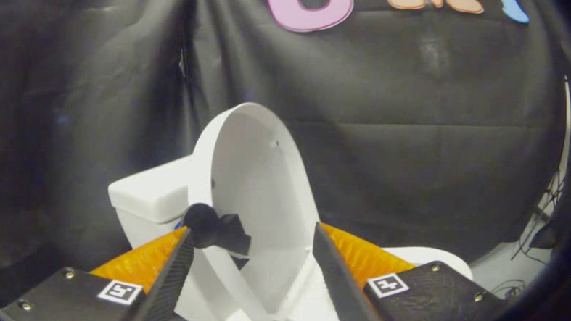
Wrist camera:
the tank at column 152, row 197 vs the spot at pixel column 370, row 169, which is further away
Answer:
The spot at pixel column 370, row 169 is further away.
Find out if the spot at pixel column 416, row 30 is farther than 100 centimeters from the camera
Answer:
no
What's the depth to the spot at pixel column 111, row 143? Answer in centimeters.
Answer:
About 44.3 centimeters from the camera.
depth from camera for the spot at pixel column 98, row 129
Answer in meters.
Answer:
Close to 0.416 meters.
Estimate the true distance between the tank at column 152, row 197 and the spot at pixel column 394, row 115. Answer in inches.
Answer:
~24.9 inches
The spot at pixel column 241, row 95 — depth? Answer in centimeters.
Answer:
That's 75.7 centimeters.
